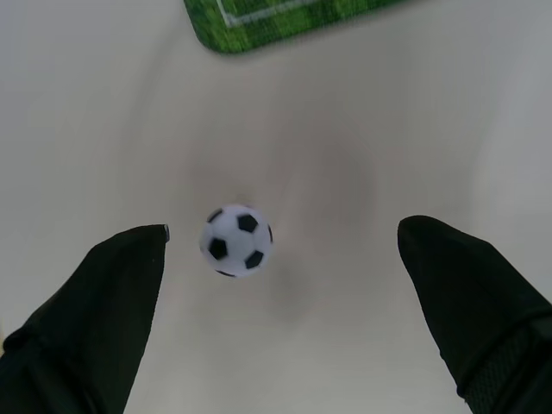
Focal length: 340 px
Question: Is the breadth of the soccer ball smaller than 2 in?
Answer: Yes.

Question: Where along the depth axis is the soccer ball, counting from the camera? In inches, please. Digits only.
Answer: 4.0

